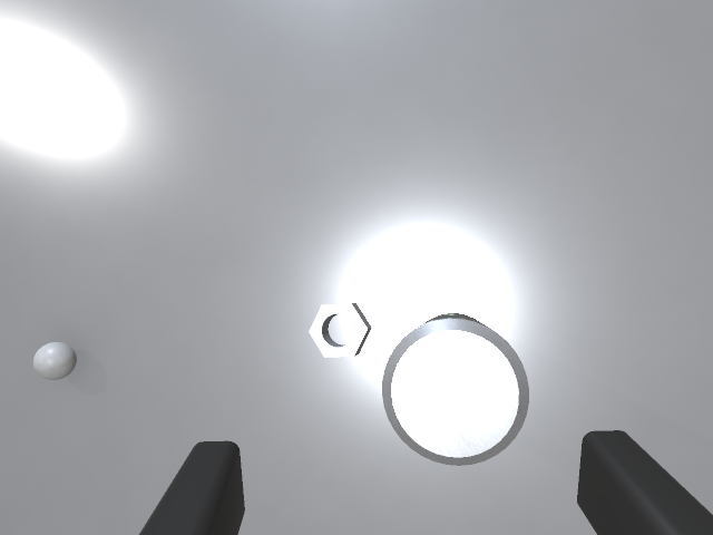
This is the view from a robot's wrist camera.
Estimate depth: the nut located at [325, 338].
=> Around 31.9 cm.
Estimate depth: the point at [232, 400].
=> Around 34.0 cm.
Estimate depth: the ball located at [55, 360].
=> Around 34.1 cm.
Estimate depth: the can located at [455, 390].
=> Around 18.4 cm.
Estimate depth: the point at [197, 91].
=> Around 36.1 cm.
